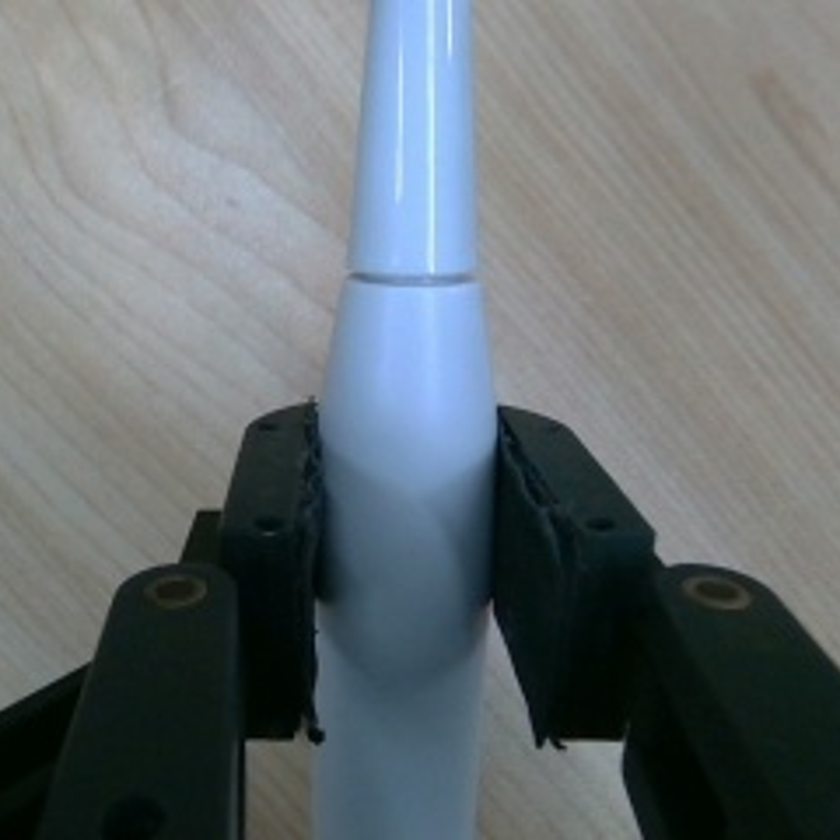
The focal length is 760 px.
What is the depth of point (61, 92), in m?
0.157
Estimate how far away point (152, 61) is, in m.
0.158
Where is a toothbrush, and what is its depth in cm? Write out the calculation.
Position in the image: (407, 428)
Edges: (320, 419), (495, 421)
Size in the image = sqrt((495 - 320)^2 + (421 - 419)^2) = 175 px
Actual size ≈ 2.1 cm
Distance = focal length * actual size / size in the image = 760 * 2.1 / 175 = 9.1 cm
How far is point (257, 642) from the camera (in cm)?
7.7
